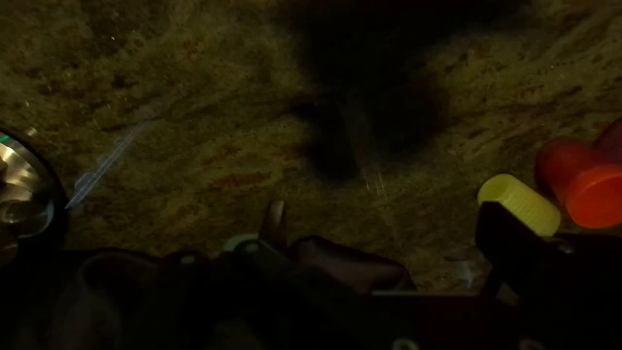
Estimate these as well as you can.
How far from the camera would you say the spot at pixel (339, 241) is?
~579 mm
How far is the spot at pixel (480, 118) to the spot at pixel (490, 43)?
~94 mm
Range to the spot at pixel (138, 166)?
~500 mm
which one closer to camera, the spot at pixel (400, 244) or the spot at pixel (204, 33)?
the spot at pixel (204, 33)
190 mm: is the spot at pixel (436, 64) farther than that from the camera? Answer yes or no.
yes
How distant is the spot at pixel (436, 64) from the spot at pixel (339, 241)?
~306 mm
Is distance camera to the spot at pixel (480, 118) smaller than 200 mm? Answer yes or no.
no
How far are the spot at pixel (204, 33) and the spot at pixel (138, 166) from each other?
~219 mm
